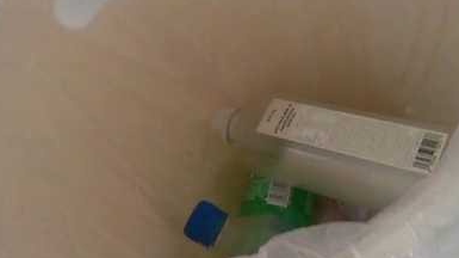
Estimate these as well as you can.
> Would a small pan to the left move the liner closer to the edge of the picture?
Yes.
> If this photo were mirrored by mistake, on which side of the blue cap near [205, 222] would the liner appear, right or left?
Left.
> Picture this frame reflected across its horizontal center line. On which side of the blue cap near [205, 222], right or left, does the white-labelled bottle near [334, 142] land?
Right.
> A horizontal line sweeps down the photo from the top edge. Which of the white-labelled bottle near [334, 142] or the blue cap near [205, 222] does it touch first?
The white-labelled bottle.
